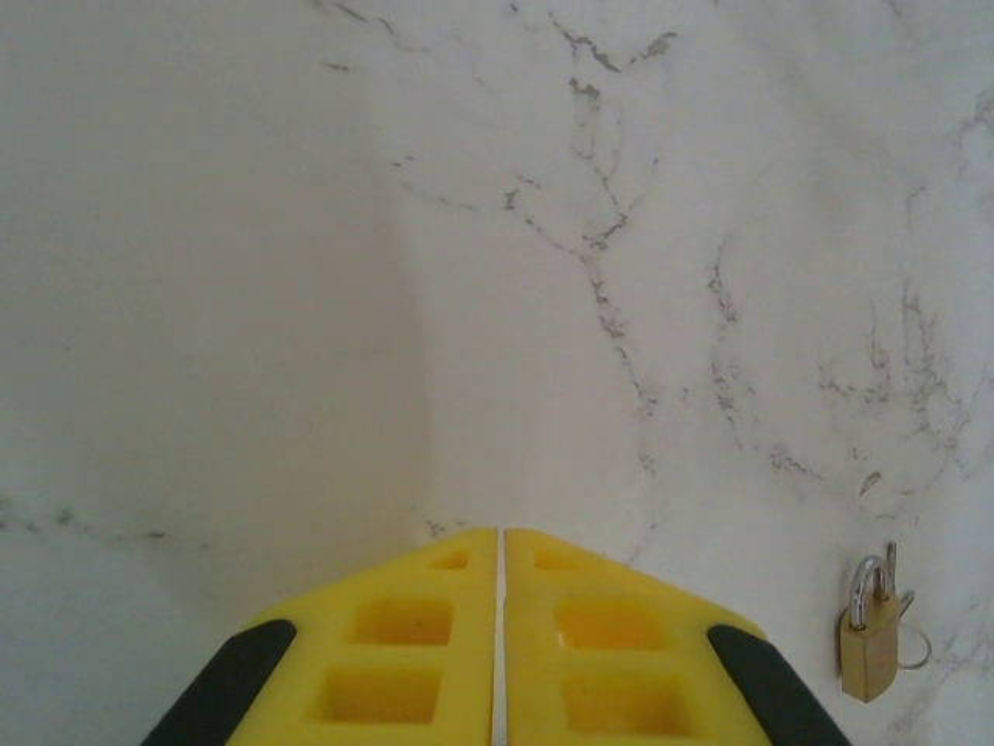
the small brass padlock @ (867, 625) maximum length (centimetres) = 4.4
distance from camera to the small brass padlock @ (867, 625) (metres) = 0.183
